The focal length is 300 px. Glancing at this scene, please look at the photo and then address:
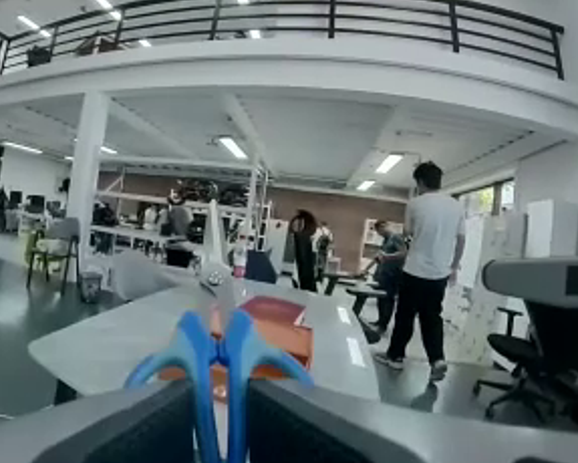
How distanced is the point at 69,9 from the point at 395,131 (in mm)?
7384

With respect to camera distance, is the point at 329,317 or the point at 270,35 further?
the point at 270,35

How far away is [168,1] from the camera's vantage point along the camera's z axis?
3.061 meters

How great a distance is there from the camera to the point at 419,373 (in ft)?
9.143

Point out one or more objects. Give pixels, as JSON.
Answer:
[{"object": "blue handles", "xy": [224, 393]}]

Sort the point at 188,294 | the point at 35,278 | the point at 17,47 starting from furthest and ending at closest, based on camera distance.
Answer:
1. the point at 17,47
2. the point at 35,278
3. the point at 188,294

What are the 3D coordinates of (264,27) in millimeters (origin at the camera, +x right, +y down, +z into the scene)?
(-178, -2242, 2981)

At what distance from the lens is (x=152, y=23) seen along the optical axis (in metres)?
3.258

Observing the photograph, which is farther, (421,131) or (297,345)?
(421,131)

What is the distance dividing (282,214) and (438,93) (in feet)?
14.297

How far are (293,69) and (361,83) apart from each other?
66.2 centimetres

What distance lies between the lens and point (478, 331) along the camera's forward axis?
3.567 metres

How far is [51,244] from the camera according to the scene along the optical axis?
244.4 cm

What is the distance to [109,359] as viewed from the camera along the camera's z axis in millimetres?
478

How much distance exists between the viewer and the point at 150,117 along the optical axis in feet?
15.158

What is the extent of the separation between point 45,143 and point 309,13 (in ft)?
15.941

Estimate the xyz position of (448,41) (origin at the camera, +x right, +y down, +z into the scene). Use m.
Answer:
(1.722, -1.927, 2.808)

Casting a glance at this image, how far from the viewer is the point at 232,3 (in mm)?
3093
